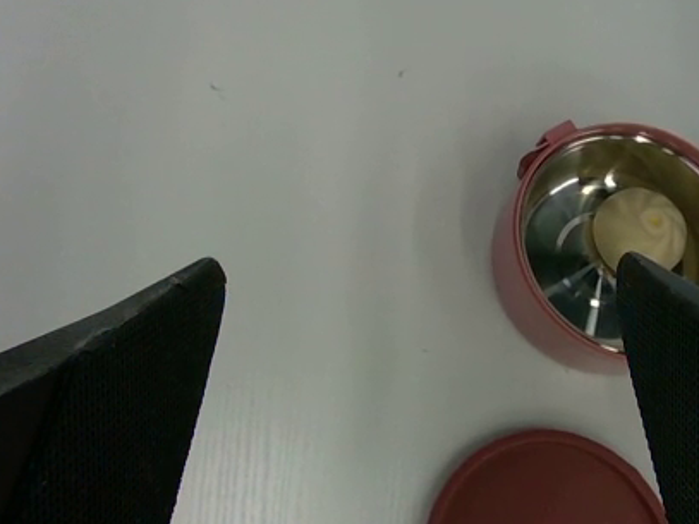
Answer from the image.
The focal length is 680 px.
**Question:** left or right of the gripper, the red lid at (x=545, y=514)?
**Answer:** Right.

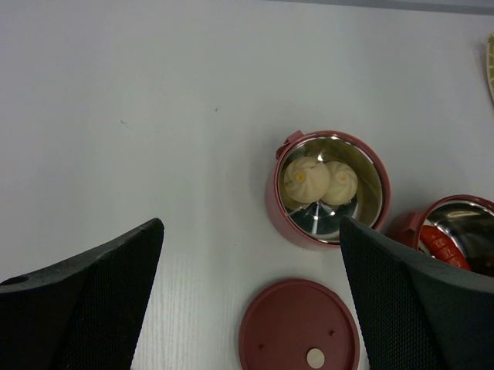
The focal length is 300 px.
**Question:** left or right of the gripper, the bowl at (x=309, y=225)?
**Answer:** Right.

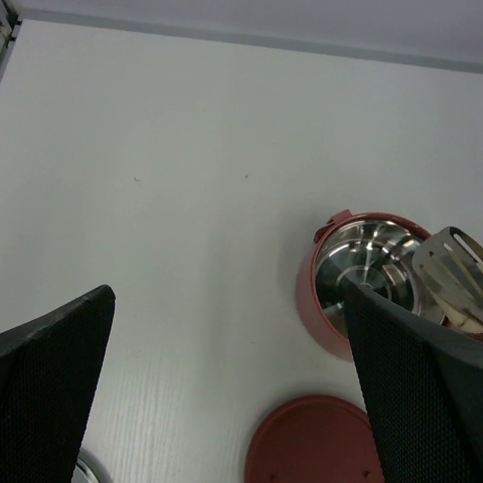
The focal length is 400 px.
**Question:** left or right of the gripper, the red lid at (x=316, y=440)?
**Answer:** Right.

